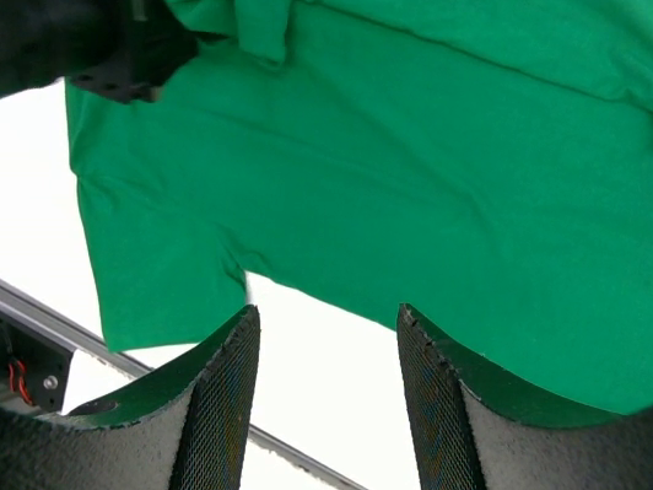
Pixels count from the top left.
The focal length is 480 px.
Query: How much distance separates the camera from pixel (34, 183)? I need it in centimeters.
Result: About 50.7cm.
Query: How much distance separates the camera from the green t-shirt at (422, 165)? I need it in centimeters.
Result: About 37.2cm.
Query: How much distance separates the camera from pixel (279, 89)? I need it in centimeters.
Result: About 40.7cm.
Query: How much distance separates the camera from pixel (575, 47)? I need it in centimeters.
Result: About 32.6cm.
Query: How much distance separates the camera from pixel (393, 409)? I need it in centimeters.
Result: About 39.7cm.
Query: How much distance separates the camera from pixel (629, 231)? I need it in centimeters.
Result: About 32.9cm.
